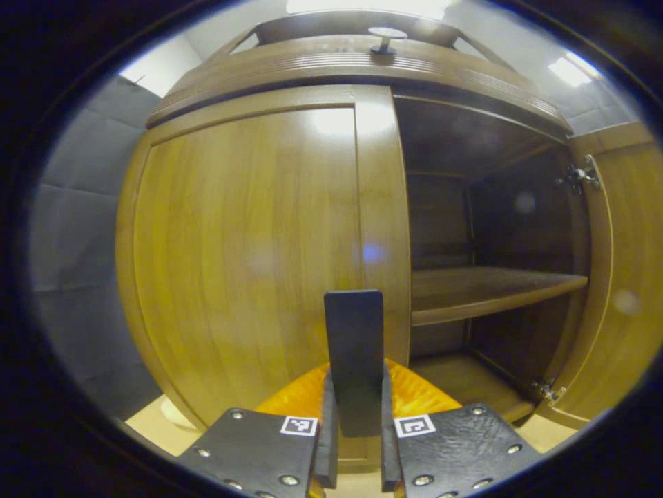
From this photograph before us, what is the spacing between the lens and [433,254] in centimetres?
42.2

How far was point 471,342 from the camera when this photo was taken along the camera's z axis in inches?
14.79

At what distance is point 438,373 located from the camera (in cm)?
32.5

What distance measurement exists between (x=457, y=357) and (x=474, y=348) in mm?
46

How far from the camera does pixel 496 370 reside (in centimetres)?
27.3

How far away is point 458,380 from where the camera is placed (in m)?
0.288

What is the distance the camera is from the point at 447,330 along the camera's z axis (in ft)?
1.258

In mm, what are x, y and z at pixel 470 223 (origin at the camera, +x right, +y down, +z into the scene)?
(309, -68, 422)

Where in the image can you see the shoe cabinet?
(351,66)

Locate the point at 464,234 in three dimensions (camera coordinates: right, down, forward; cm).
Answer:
(29.0, -3.7, 42.2)

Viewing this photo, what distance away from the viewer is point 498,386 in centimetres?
22.7

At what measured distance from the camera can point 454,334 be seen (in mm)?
383
